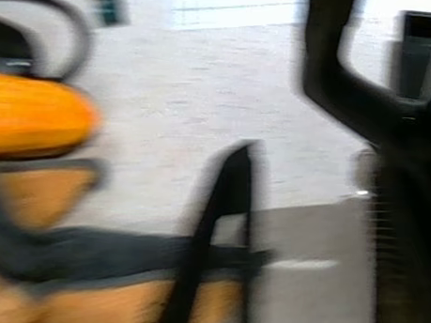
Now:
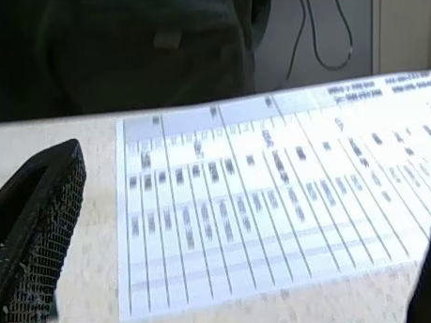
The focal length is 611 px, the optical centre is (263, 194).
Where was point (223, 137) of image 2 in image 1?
out of view
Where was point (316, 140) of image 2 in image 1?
out of view
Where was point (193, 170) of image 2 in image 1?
out of view
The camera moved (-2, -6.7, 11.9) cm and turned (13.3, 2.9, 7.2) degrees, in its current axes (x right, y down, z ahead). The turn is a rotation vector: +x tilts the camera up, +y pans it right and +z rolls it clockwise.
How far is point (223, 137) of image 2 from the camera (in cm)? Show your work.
Match in image 1: out of view, so can't triangulate
Depth ≈ 43.6 cm
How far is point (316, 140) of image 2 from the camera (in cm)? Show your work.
Match in image 1: out of view, so can't triangulate
Depth ≈ 42.1 cm
